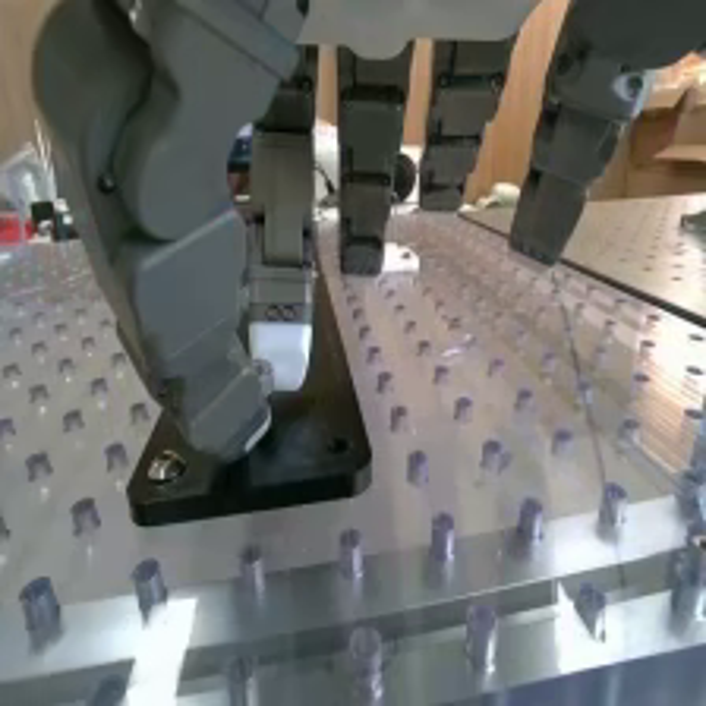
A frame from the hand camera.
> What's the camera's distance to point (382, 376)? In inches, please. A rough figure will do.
roughly 7 in
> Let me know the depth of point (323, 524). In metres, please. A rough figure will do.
roughly 0.12 m
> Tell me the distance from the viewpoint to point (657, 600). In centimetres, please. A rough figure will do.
roughly 10 cm
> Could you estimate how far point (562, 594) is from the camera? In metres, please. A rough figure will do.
roughly 0.10 m
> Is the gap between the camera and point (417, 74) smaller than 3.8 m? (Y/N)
Y
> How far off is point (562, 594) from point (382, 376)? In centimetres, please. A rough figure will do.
roughly 10 cm
